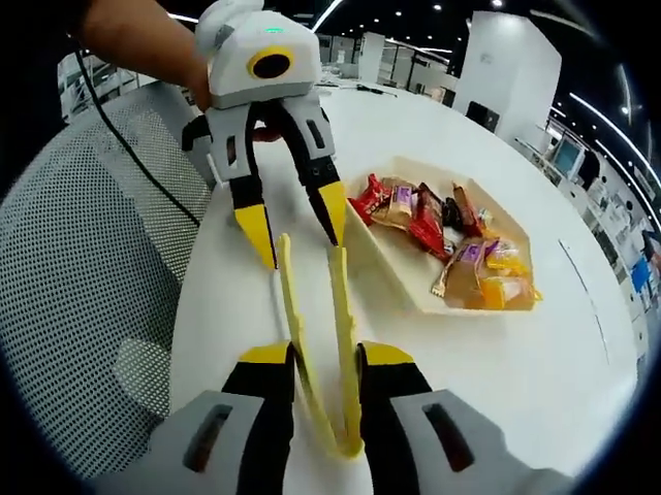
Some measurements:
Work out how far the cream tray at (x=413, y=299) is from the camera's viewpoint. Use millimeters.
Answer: 115 millimeters
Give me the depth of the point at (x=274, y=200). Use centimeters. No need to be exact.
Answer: 21 centimeters
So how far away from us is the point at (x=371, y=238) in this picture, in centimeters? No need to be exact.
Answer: 15 centimeters
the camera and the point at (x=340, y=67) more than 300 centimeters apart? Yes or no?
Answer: Yes
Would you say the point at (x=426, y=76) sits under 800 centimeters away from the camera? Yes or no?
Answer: Yes
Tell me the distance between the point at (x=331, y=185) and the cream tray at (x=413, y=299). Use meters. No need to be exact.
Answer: 0.10 meters
